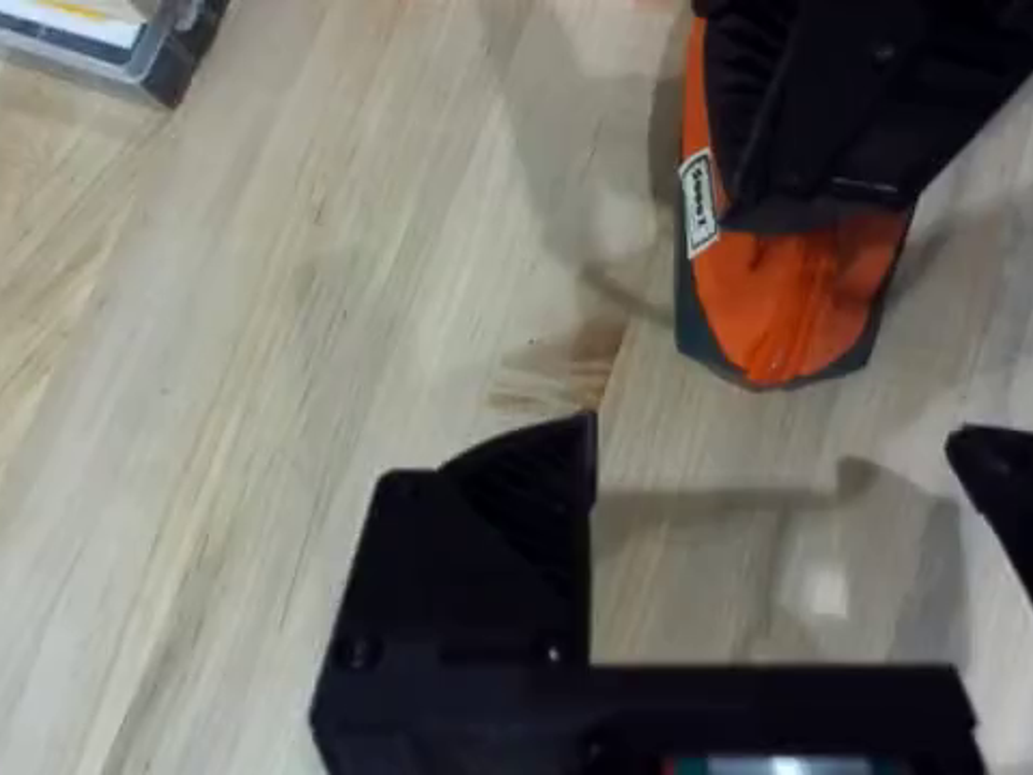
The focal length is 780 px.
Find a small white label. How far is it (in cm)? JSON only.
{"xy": [698, 179], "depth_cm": 29.5}
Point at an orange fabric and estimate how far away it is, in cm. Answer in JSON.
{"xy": [788, 287], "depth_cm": 26.3}
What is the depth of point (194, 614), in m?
0.315
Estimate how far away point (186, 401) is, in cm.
33.3
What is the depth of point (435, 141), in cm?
35.3
